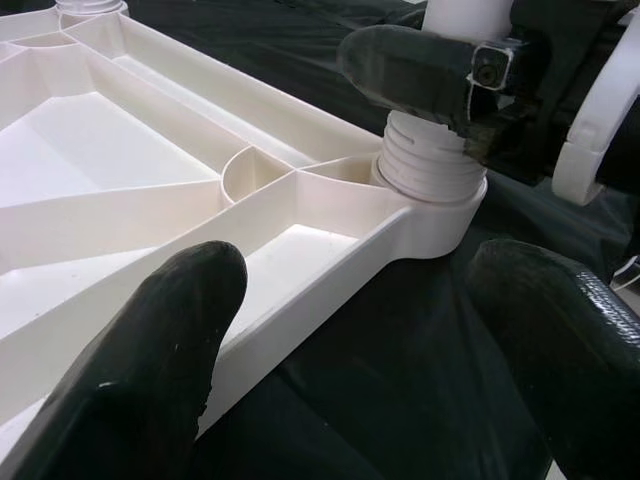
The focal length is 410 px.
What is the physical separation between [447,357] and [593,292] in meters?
0.087

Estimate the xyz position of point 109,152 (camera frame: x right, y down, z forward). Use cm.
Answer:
(-11.1, -4.6, 20.9)

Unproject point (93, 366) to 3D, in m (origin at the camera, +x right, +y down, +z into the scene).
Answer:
(-0.032, 0.017, 0.055)

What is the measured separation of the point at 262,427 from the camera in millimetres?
123

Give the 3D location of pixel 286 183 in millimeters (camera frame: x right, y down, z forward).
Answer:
(-14, -22, 157)

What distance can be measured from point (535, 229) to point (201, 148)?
168 millimetres

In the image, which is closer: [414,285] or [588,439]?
[588,439]

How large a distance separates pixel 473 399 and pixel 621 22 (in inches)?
4.45

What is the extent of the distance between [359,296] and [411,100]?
0.078m

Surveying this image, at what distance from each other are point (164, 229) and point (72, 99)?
0.153m

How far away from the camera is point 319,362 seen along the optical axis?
140 millimetres

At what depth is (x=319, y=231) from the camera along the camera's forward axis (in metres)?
0.172

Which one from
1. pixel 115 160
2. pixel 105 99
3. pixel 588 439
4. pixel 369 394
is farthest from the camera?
pixel 105 99

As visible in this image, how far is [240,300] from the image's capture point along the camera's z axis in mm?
98

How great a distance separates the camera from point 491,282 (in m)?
0.085

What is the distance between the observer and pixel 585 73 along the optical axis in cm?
9.9

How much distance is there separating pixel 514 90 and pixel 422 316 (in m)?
0.088

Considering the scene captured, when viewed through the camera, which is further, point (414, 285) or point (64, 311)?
point (414, 285)

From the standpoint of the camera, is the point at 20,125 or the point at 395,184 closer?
the point at 395,184

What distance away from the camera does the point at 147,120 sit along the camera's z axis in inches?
8.90

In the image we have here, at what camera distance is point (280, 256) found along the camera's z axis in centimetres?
16.2

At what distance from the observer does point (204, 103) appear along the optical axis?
252 mm

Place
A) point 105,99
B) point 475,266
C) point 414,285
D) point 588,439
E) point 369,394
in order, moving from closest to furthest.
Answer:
point 588,439 → point 475,266 → point 369,394 → point 414,285 → point 105,99
